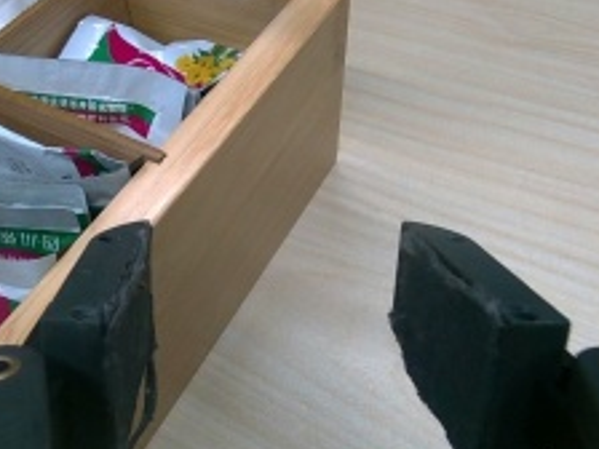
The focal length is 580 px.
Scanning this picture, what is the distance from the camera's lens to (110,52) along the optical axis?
17.4 centimetres

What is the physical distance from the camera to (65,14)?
0.174 metres

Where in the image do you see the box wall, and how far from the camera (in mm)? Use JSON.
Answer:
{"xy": [247, 175], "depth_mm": 154}

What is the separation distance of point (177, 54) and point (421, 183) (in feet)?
0.334

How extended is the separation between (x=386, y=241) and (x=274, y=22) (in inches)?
3.39

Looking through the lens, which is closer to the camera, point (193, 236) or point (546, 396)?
point (546, 396)

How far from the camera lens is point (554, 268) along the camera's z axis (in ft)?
0.662

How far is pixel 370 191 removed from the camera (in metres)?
0.221

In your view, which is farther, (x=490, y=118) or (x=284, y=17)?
(x=490, y=118)

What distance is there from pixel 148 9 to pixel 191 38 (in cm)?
1.8

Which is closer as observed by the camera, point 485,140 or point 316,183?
point 316,183

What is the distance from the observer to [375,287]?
0.197 m

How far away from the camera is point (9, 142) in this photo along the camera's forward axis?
0.132 metres

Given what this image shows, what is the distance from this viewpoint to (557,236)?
0.686 ft

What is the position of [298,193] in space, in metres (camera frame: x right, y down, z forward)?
(-0.001, -0.011, 0.201)

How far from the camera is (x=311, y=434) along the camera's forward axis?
167mm

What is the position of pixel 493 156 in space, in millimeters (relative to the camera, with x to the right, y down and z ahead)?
(72, -26, 231)

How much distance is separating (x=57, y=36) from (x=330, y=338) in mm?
128
